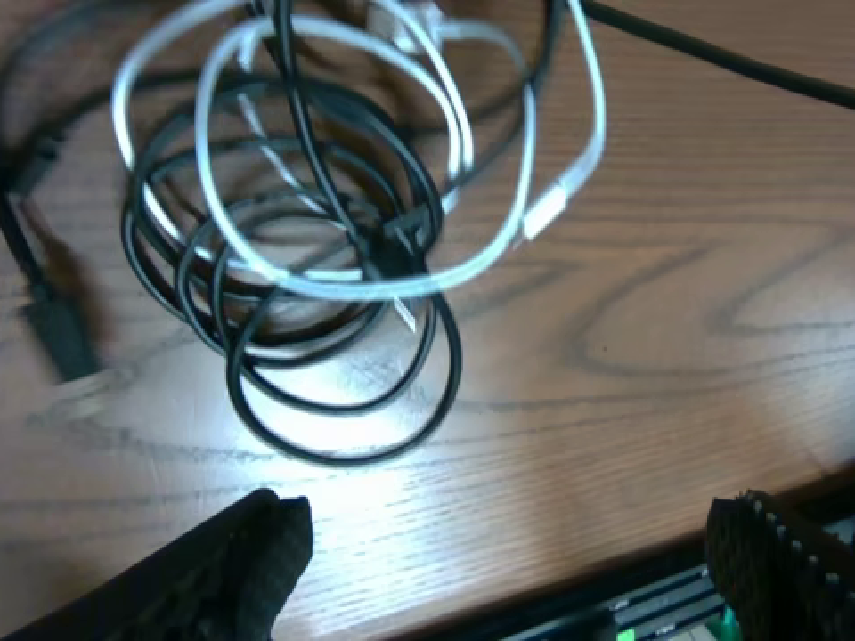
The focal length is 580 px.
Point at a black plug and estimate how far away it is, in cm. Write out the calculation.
Position in the image: (54, 317)
Endpoints: (38, 285), (84, 377)
Size in pixels = sqrt((84 - 38)**2 + (377 - 285)**2) = 103 px
Real size ~ 3.6 cm
Distance from the camera = focal length * real size / size in pixels = 580 * 3.6 / 103 = 20.3 cm
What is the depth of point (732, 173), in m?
0.293
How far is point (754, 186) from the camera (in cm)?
30.2
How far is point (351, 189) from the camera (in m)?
0.222
